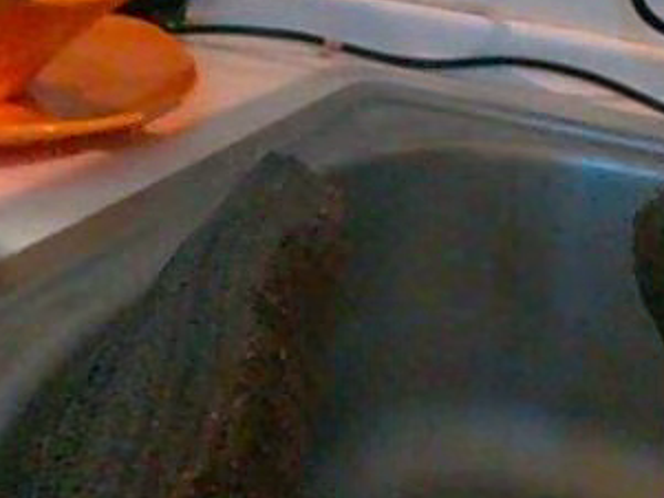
**Check: pixel 80,309 nearer than 50 centimetres to camera? True or false?**
true

**I need to know which of pixel 532,446 and pixel 144,137 is farther from the camera.**
pixel 532,446

**What's the range from the camera to pixel 477,393?**
~44.0 centimetres

